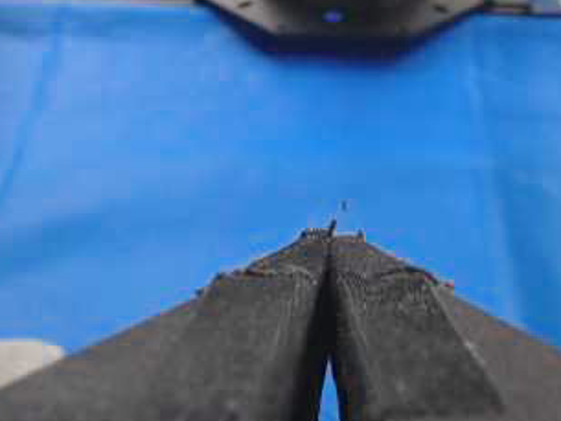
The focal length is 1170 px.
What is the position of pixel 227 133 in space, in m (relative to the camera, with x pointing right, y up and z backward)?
(-0.031, 0.045, -0.678)

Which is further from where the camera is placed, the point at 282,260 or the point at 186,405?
the point at 282,260

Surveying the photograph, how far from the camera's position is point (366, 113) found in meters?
0.69

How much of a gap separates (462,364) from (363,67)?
0.65m

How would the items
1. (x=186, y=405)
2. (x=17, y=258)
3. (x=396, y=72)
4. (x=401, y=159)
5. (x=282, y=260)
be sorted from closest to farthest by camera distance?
1. (x=186, y=405)
2. (x=282, y=260)
3. (x=17, y=258)
4. (x=401, y=159)
5. (x=396, y=72)

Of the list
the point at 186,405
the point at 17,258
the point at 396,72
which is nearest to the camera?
the point at 186,405

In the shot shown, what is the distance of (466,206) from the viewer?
61.7 cm

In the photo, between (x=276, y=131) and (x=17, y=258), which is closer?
(x=17, y=258)

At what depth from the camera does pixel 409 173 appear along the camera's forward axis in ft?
2.11

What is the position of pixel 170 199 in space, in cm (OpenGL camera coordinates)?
(-5.9, 0.6, -62.5)

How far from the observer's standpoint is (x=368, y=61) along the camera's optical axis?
74.9cm

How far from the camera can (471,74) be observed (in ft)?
2.41

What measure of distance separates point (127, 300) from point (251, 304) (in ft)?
1.43

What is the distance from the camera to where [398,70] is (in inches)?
29.11

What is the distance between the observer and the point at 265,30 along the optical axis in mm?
760

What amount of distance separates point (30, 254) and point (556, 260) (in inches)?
10.32

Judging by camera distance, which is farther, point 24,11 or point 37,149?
point 24,11

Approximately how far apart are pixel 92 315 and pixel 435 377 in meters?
0.46

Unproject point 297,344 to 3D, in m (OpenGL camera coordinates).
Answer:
(0.002, -0.015, -0.128)

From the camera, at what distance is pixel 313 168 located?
648mm

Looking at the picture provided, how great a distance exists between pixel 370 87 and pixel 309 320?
593 millimetres

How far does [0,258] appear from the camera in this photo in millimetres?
584
